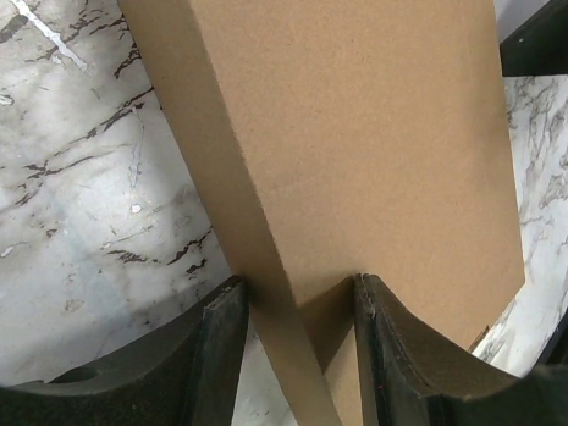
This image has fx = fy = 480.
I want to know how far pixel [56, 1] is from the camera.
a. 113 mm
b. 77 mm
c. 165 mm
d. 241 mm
a.
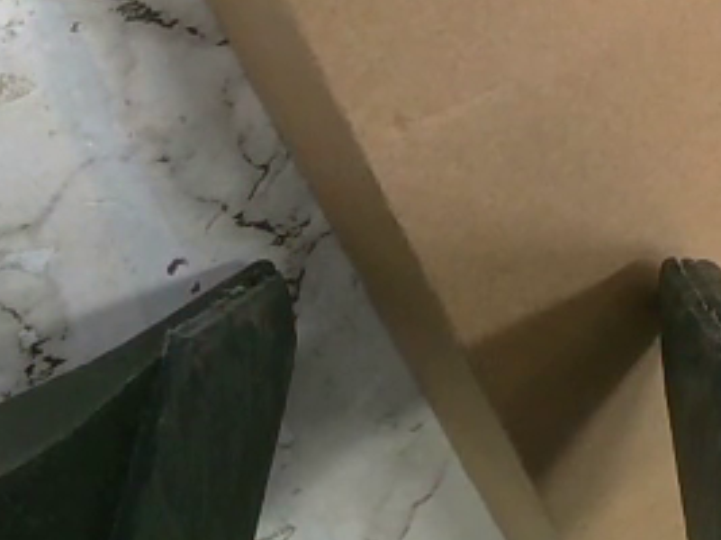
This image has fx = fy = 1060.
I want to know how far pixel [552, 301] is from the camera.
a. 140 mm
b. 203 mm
a.
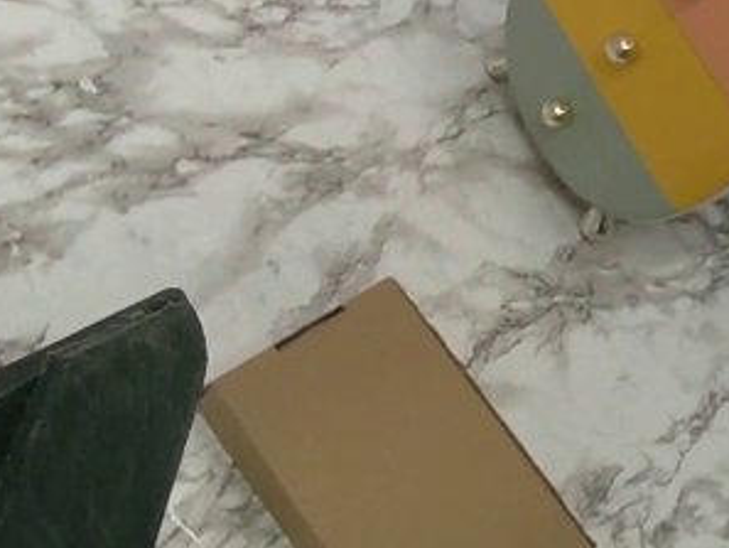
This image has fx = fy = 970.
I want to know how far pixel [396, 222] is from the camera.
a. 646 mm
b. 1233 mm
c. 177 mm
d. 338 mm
a.
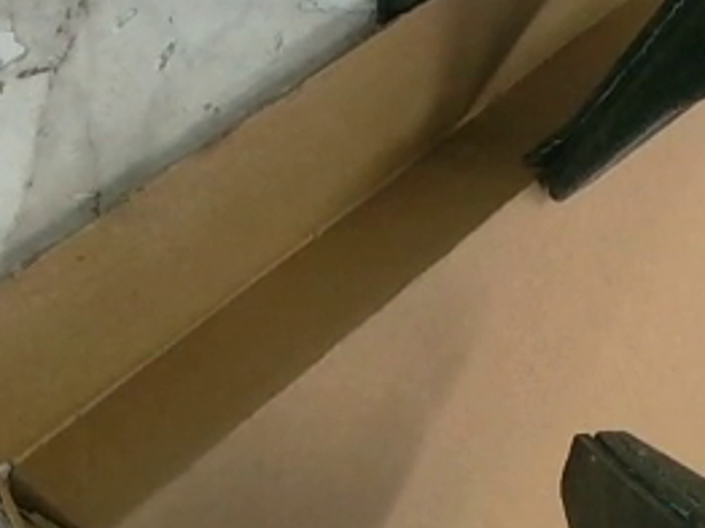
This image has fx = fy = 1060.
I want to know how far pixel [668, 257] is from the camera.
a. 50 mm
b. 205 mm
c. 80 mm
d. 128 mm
b.
